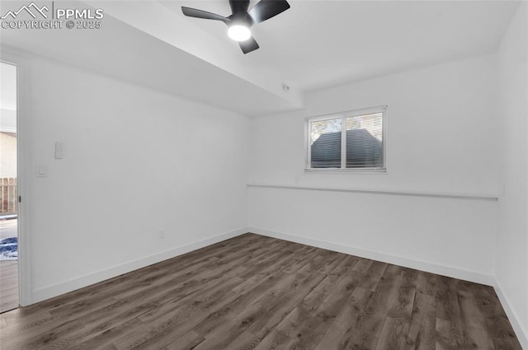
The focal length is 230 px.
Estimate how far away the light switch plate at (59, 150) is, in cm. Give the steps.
Opposite edges: (59, 141), (59, 159)
Physical size ≈ 18.9 cm
Size in pixels = 159 - 141 = 18 px
Depth = focal length · physical size / size in pixels = 230 · 18.9 / 18 = 241.5 cm
